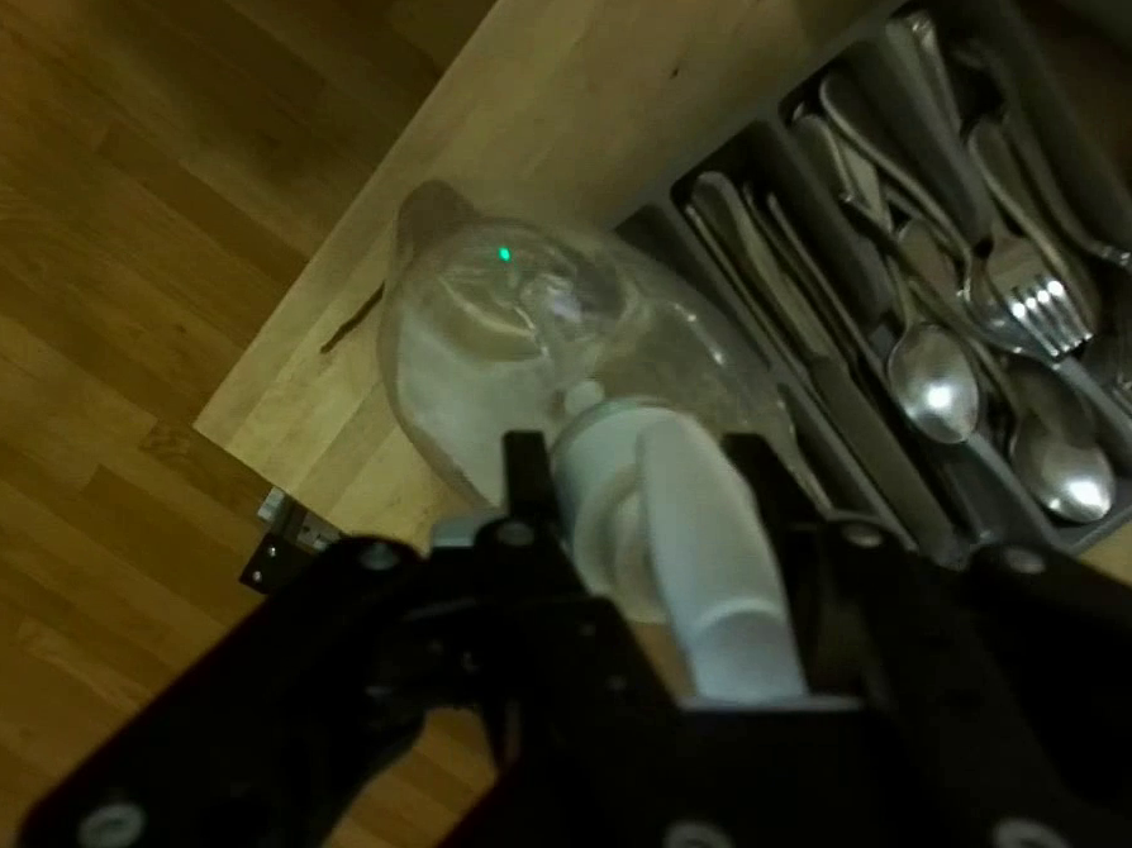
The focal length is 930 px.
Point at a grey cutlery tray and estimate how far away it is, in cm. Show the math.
Position in the image: (754, 153)
Endpoints: (792, 84), (1114, 529)
Size in the image = sqrt((1114 - 792)^2 + (529 - 84)^2) = 549 px
Physical size: about 30.1 cm
Depth = focal length * physical size / size in the image = 930 * 30.1 / 549 = 51.0 cm
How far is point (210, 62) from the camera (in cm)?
133.4
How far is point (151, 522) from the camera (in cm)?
150.5
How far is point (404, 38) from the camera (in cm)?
133.4
